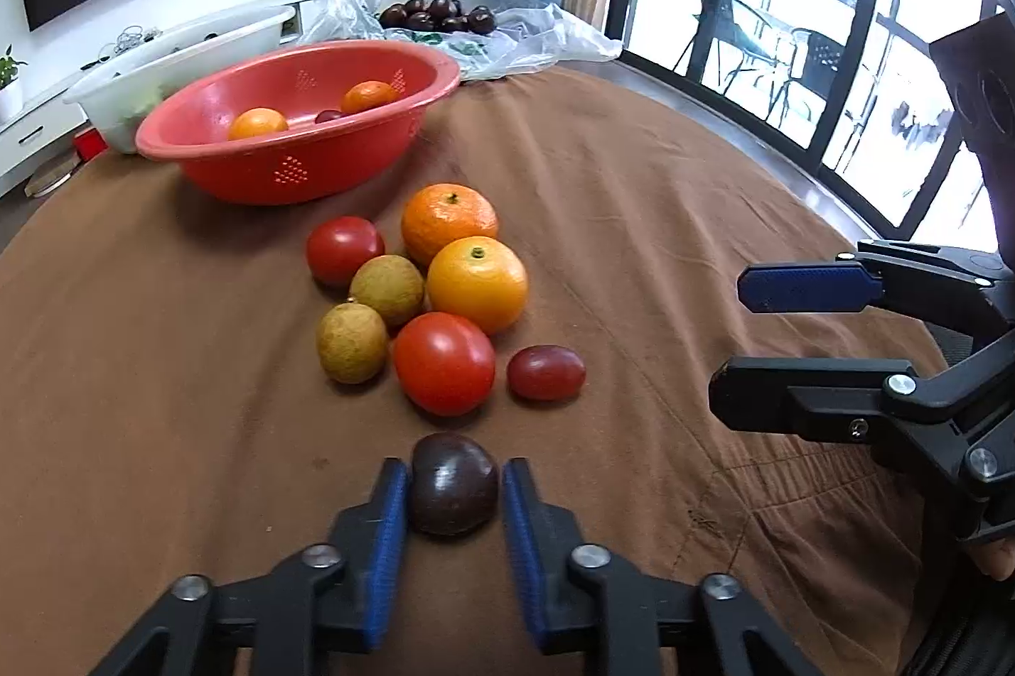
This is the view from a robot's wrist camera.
| width of the red grape in scene | 2.8 centimeters |
| farther from camera (the dark purple plum vs the white basin near (184, 63)) | The white basin |
| nearer of the red basin near (298, 113) and the red grape | The red grape |
| Euclidean distance the white basin near (184, 63) to the red grape near (546, 372) | 32.2 centimeters |
